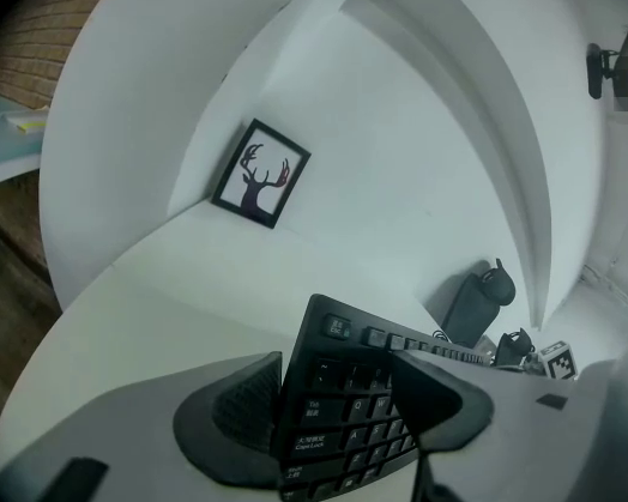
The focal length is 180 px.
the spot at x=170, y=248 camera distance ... 19.9 cm.
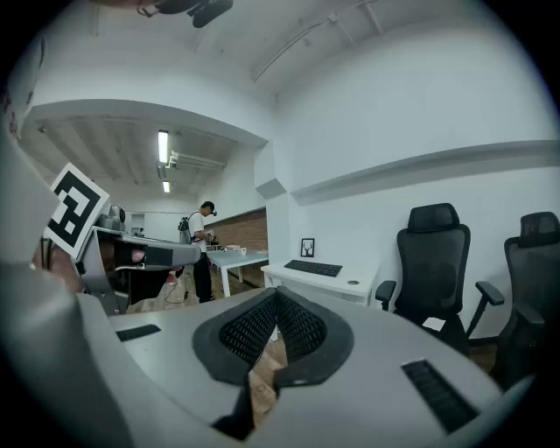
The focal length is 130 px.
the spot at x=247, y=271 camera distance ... 238.4 cm.
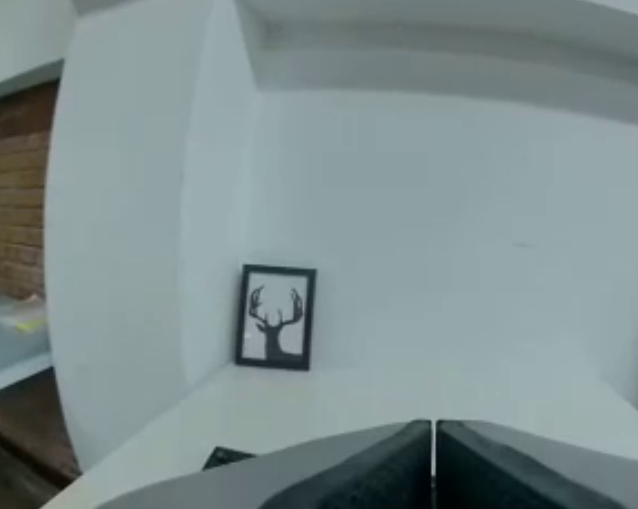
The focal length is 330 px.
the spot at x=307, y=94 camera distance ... 66.9 cm.
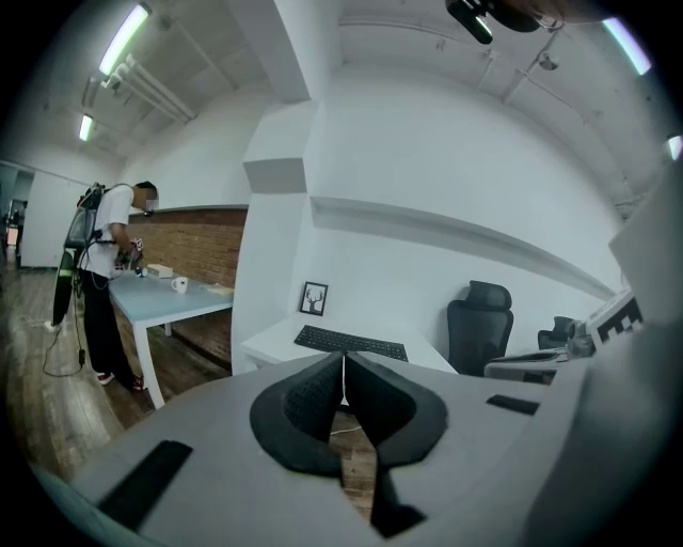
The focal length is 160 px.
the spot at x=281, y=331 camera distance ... 63.7 cm.
